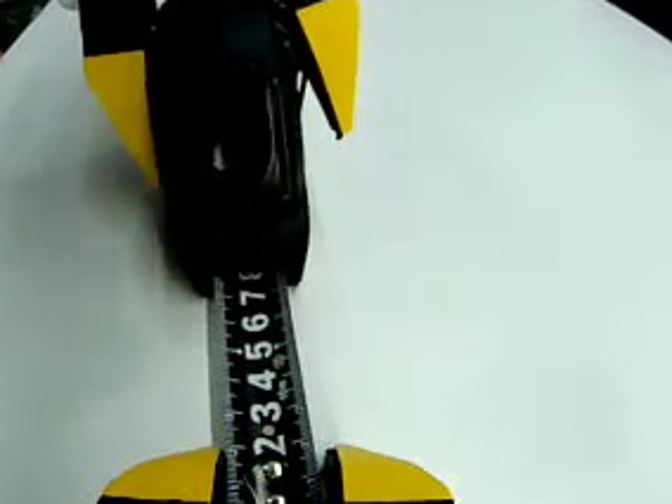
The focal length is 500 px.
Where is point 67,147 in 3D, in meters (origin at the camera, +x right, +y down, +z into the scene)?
(-0.143, -0.054, 0.237)

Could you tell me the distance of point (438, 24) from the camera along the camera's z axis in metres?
0.334

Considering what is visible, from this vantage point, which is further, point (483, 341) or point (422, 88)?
point (422, 88)

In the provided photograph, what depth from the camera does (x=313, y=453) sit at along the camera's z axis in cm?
12.4

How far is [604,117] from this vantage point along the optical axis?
0.254 meters

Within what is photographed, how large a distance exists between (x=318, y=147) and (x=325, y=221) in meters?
0.049

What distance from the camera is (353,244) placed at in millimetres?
192

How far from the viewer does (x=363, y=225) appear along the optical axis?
19.9cm

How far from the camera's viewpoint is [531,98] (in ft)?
0.865

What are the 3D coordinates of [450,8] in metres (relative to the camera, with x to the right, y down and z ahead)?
(0.096, -0.191, 0.360)

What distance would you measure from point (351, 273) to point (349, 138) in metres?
0.084

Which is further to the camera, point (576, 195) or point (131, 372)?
point (576, 195)

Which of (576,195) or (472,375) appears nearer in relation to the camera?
(472,375)

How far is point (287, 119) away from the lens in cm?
15.4

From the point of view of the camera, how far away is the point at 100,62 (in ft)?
0.468

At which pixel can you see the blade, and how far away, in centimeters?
(261, 358), 14.2 centimeters

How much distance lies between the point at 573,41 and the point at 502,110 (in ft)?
0.466

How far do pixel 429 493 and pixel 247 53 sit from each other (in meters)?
0.129
